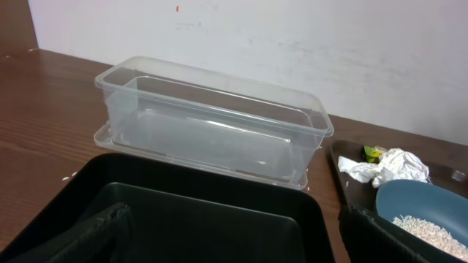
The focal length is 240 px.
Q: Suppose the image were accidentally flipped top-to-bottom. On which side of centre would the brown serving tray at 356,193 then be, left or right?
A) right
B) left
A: A
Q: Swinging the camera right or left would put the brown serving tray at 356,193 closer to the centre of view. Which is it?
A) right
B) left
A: A
